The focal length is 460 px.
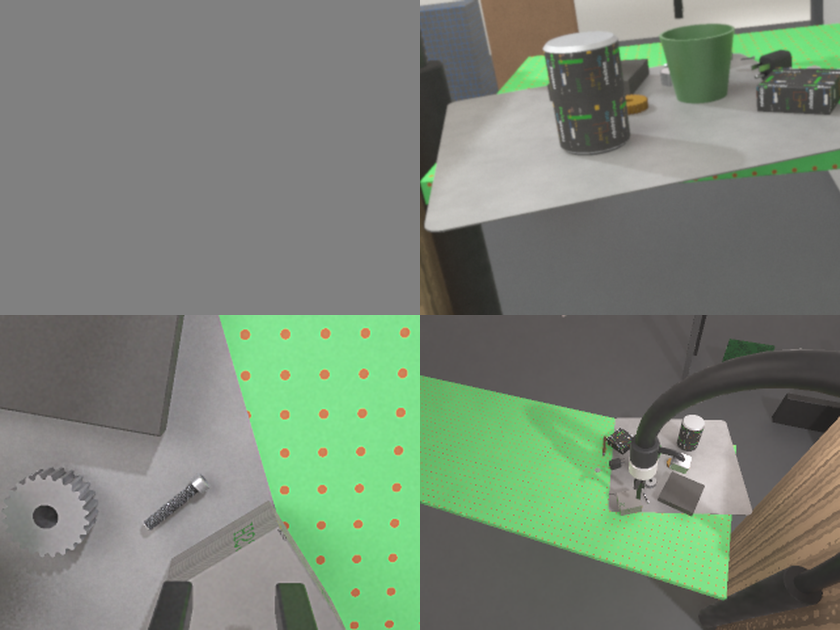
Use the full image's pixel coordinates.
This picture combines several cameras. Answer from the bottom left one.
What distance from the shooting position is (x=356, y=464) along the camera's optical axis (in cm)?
22.4

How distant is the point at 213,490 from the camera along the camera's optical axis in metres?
0.23

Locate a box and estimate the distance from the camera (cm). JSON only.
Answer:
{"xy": [246, 599], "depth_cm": 19.6}

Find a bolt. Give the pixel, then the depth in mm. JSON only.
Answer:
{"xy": [178, 500], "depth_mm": 221}

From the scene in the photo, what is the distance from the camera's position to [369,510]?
0.751ft

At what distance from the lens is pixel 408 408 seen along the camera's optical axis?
0.22 meters

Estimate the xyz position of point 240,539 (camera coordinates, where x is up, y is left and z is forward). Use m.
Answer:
(-0.029, -0.013, 0.202)

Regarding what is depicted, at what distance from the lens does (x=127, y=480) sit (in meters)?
0.23

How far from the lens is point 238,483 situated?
0.739 feet

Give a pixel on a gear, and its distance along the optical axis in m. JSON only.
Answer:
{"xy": [40, 522], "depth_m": 0.218}

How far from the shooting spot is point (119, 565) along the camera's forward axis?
0.24m

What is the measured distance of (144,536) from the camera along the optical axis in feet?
0.76
